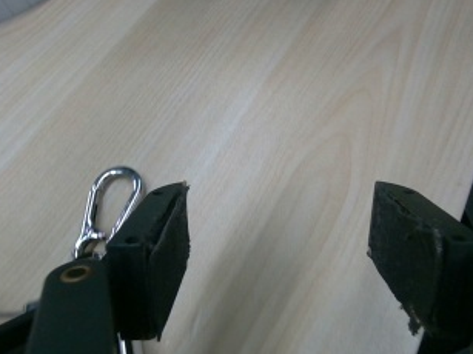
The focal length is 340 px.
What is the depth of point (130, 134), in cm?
15.9
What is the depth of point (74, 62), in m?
0.173
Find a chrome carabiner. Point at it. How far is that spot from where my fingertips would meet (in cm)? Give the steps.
Where the fingertips would meet: at (282, 203), depth ≈ 11.4 cm
Chrome carabiner: at (91, 236), depth ≈ 13.7 cm
Ahead = object depth - fingertip depth = 13.7 - 11.4 = 2.3 cm
Right of the fingertips ≈ -7.6 cm
Down from the fingertips ≈ 1.5 cm
Straight-line distance = √(ahead² + right² + down²) = √(2.3² + (-7.6)² + 1.5²) = 8.1 cm
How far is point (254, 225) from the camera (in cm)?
14.4
